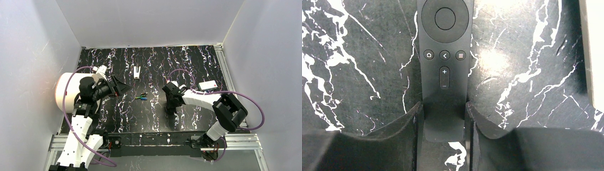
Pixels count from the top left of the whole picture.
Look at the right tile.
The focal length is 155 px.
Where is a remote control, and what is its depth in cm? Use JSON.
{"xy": [444, 71], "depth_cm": 12.2}
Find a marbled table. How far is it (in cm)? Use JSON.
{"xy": [523, 107], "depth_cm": 15.3}
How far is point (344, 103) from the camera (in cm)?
15.1
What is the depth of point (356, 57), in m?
0.129
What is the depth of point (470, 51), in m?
0.115
